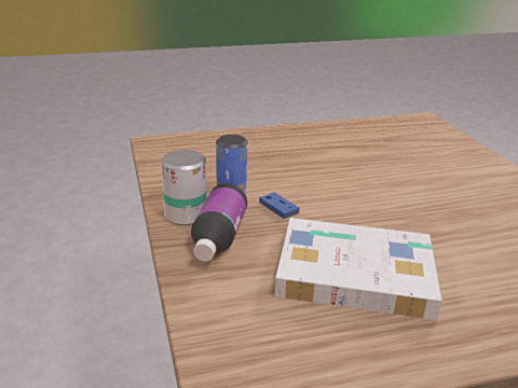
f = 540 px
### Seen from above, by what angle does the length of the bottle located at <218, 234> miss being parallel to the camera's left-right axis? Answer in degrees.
80

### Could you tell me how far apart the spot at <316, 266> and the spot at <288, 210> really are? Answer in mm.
193

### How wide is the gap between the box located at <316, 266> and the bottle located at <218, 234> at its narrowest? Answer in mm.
76

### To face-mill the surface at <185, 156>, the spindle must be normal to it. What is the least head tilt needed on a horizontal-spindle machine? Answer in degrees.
90

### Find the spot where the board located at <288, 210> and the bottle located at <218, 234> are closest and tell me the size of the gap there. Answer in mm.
56

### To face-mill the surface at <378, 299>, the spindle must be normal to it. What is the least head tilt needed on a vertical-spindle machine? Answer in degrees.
90

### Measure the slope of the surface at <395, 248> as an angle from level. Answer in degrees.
0

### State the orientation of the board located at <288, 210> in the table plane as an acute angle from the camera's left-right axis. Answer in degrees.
52

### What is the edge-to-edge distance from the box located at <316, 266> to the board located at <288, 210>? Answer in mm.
50

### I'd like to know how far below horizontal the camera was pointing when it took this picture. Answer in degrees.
29

